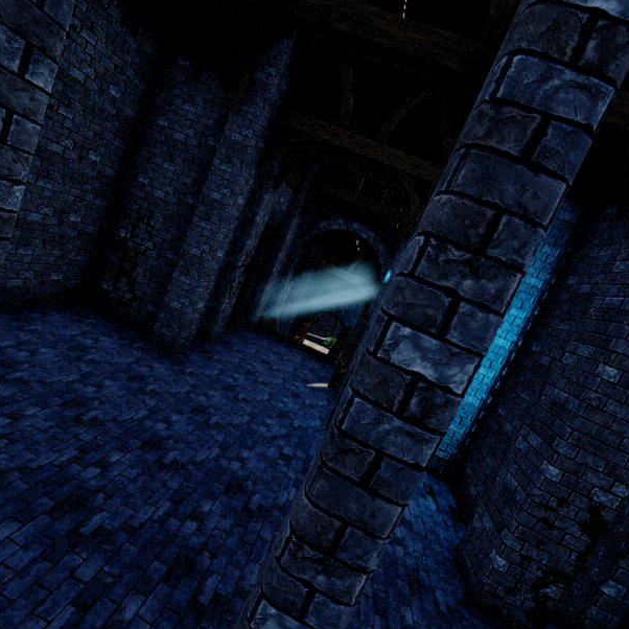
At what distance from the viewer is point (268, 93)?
7.95 meters

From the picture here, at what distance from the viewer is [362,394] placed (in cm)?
160

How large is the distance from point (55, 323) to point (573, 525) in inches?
414

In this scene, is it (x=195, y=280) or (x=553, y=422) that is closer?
(x=553, y=422)

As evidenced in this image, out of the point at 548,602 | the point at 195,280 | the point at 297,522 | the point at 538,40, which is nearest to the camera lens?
the point at 538,40

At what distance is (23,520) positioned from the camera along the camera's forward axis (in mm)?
3514

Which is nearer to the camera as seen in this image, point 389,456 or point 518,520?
point 389,456

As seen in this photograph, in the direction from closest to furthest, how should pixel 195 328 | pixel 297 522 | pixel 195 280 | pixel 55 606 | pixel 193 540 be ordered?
pixel 297 522 → pixel 55 606 → pixel 193 540 → pixel 195 280 → pixel 195 328

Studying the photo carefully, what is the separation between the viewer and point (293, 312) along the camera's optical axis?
77.6 feet

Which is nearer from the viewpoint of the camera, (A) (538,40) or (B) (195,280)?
(A) (538,40)

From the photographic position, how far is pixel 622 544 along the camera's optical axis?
5.01 m

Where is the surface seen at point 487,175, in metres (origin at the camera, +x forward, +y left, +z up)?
(1.43, -0.74, 0.60)

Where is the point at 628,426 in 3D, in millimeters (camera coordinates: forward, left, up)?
(4412, -4139, -1482)

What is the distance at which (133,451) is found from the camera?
16.6ft

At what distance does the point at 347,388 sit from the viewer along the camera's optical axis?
1812 millimetres

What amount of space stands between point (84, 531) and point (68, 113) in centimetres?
791

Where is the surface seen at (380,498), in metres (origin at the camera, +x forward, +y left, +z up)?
(1.62, -0.32, -0.89)

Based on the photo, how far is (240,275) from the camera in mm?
10983

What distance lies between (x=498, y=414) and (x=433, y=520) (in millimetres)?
2681

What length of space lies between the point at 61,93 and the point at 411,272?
345 inches

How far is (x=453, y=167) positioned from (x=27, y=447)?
18.9ft

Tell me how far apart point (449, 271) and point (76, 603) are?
4.25 metres

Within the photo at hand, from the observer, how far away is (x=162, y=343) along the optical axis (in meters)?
8.90
